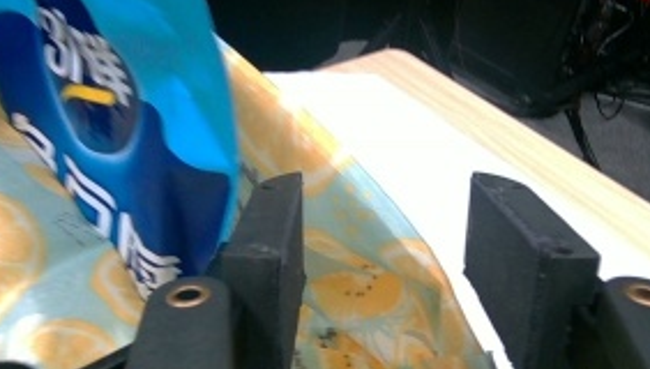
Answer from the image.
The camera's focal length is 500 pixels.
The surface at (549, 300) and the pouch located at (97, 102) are 15.7cm apart.
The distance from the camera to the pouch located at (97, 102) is 17.4cm.
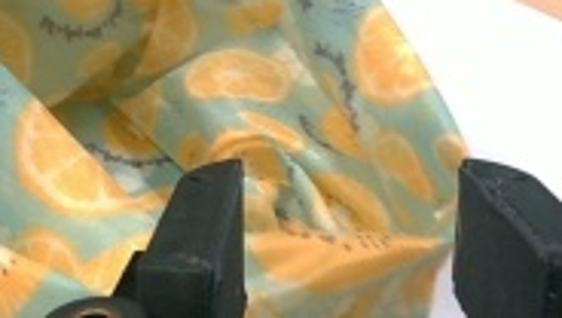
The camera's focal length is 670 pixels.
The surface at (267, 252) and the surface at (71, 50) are 19.5cm apart.
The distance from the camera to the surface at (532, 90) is 39.2cm.
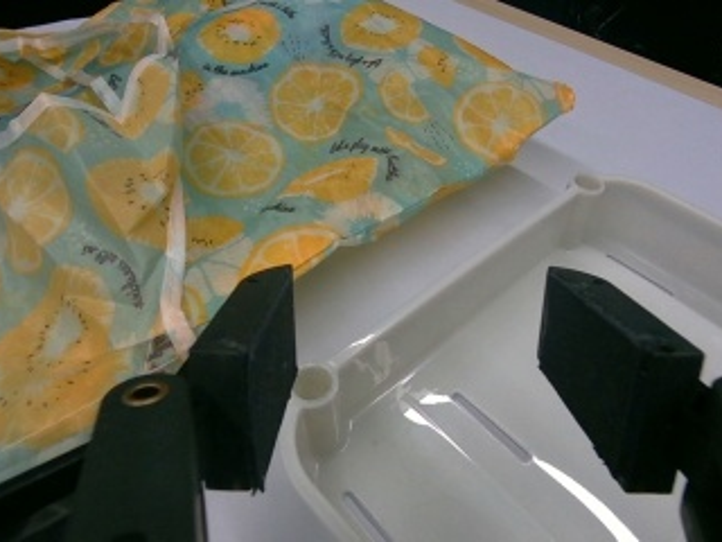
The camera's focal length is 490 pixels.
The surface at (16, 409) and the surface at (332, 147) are 16.8cm apart.
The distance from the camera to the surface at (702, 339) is 21.4cm.
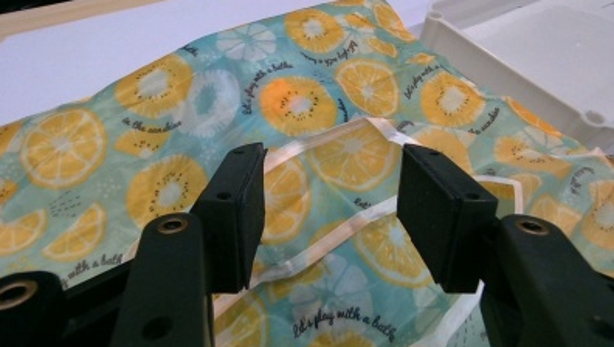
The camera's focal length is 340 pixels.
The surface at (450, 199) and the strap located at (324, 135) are 10.6cm apart.
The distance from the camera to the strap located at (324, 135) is 17.8cm.
